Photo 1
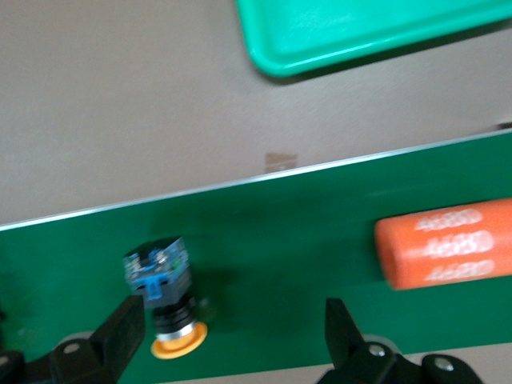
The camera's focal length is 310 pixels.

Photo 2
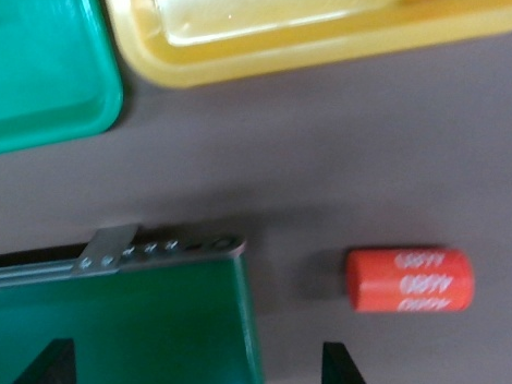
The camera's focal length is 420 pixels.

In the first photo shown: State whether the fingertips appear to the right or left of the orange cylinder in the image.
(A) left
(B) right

A

